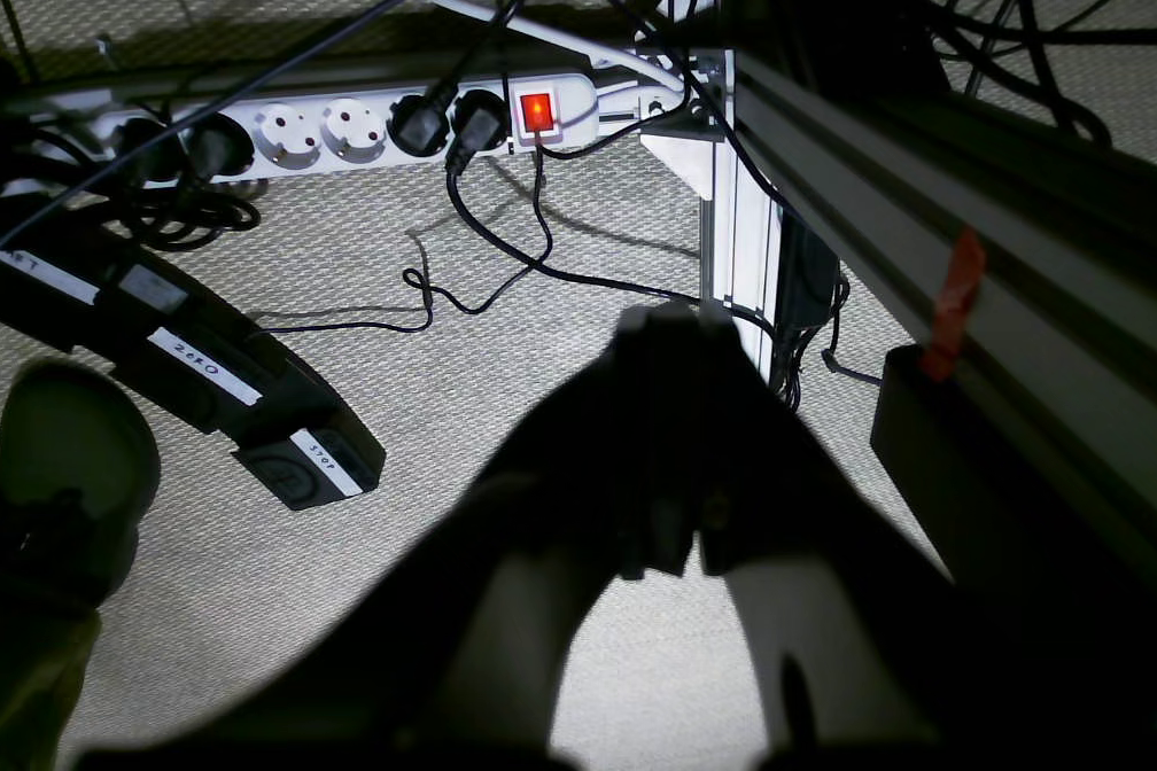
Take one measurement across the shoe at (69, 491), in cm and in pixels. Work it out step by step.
Actual span ≈ 23.6 cm
Endpoints: (45, 594), (97, 375)
Span in the image = √((97 - 45)² + (594 - 375)²) = 225 px
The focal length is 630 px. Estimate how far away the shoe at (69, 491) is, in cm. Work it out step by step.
Depth = focal length × actual span / span in the image = 630 × 23.6 / 225 = 66.1 cm
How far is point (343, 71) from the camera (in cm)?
46.1
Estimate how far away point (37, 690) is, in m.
0.598
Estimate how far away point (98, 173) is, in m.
0.464
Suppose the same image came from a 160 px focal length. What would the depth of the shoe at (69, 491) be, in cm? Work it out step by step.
Depth = focal length × actual span / span in the image = 160 × 23.6 / 225 = 16.8 cm
